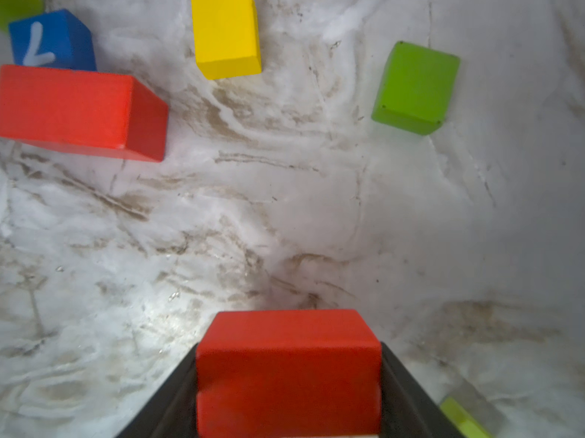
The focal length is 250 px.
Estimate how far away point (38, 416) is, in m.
0.135
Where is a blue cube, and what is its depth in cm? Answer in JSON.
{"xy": [51, 39], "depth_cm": 12.0}
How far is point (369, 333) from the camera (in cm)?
8.5
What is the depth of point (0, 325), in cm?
13.6
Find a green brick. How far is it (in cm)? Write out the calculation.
Position in the image: (420, 70)
Edges: (381, 79), (450, 98)
Size in pixels = sqrt((450 - 381)^2 + (98 - 79)^2) = 72 px
Actual size: about 3.1 cm
Depth = focal length * actual size / size in pixels = 250 * 3.1 / 72 = 10.8 cm
